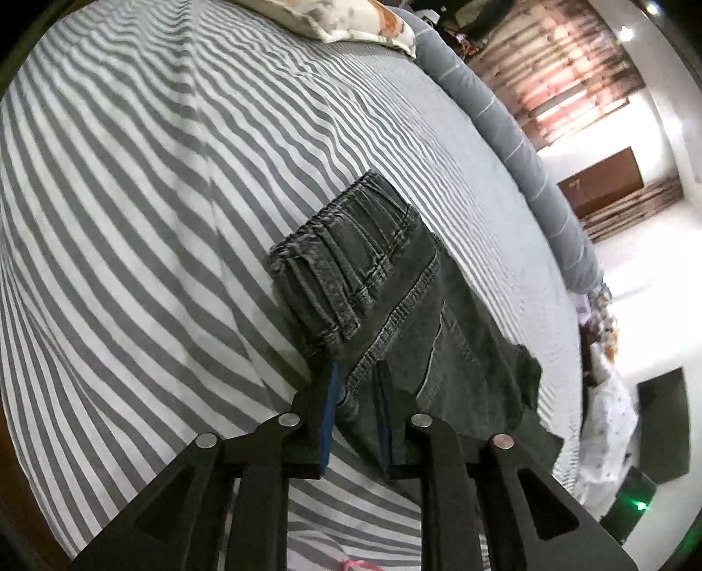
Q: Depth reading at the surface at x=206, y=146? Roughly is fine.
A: 14 cm
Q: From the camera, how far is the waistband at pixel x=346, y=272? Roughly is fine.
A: 15 cm
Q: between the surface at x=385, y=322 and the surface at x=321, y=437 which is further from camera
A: The surface at x=385, y=322
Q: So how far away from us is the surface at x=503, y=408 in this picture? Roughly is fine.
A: 25 cm
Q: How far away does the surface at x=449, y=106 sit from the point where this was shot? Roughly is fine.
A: 60 cm
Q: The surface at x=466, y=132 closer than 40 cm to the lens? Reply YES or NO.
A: NO
